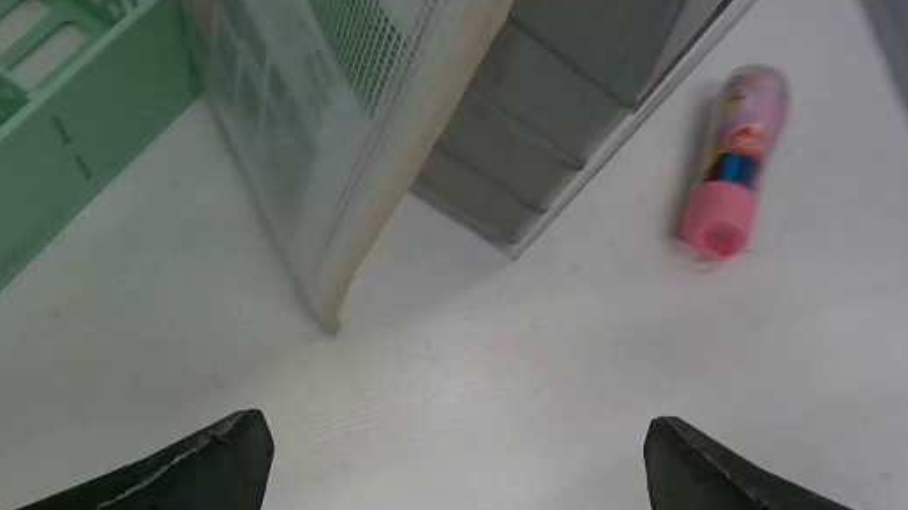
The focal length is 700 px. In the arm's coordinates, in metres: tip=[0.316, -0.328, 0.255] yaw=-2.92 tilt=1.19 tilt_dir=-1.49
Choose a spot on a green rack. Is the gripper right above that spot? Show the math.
Green rack: pixel (74, 71)
Going straight down, the gripper lands at: (333, 503)
Error right in the image ≈ -0.127 m
Error up in the image ≈ 0.167 m
Image right, in the arm's axes = (cos(yaw), sin(yaw)) = (cos(-2.92), sin(-2.92)) = (-0.976, -0.220)
Image up, in the arm's axes = (-sin(yaw), cos(yaw)) = (0.220, -0.976)
Move = error right * image right + error up * image up = -0.127 * (-0.976, -0.220) + 0.167 * (0.220, -0.976) = (0.161, -0.135) m
New position = tip + move = (0.316, -0.328) + (0.161, -0.135) = (0.477, -0.463) m
Distance to move = sqrt(0.161^2 + (-0.135)^2) = 0.210 m
Lined up (within 0.02 m)? 0.210 >= 0.02, so no
